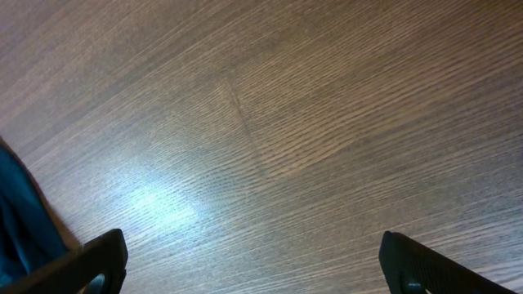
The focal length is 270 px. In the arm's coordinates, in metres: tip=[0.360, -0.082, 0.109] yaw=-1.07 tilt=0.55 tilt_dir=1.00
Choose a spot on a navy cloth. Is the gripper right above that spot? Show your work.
Navy cloth: at (31, 243)
Going straight down, the gripper lands at: (302, 198)
Error right in the picture ≈ -0.310 m
Error up in the picture ≈ -0.069 m
Picture right, in the arm's axes = (cos(yaw), sin(yaw)) = (cos(-1.07), sin(-1.07)) = (0.480, -0.877)
Picture up, in the arm's axes = (-sin(yaw), cos(yaw)) = (0.877, 0.480)
Move = error right × picture right + error up × picture up = -0.310 × (0.480, -0.877) + (-0.069) × (0.877, 0.480) = (-0.209, 0.239) m
New position = tip + move = (0.360, -0.082) + (-0.209, 0.239) = (0.151, 0.157) m
Distance to move = √((-0.209)² + 0.239²) = 0.317 m
Lined up (within 0.02 m)? 0.317 ≥ 0.02, so no
